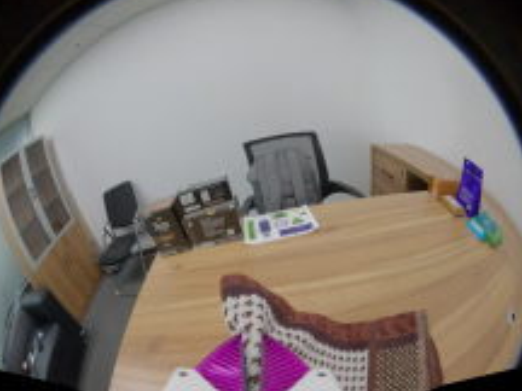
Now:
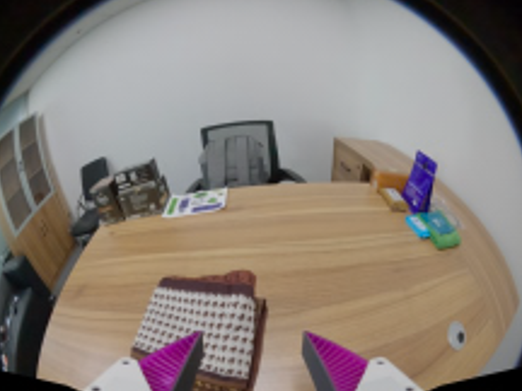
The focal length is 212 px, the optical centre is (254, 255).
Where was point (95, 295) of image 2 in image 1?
[185, 350]
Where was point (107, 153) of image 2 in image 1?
[131, 177]
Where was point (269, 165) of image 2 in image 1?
[318, 178]
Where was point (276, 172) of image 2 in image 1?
[327, 185]
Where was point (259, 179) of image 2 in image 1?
[315, 194]
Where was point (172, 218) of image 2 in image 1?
[259, 244]
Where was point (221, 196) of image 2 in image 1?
[305, 216]
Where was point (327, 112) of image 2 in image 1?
[355, 118]
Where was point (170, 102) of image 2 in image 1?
[196, 119]
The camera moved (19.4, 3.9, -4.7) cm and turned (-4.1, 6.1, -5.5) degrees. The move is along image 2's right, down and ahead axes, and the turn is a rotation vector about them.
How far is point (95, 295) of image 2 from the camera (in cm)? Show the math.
In image 1: (185, 350)
Lens distortion: too large to triangulate
Estimated depth: about 37.8 cm
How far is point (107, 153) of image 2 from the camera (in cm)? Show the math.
In image 1: (131, 177)
Lens distortion: too large to triangulate
Estimated depth: about 138.0 cm
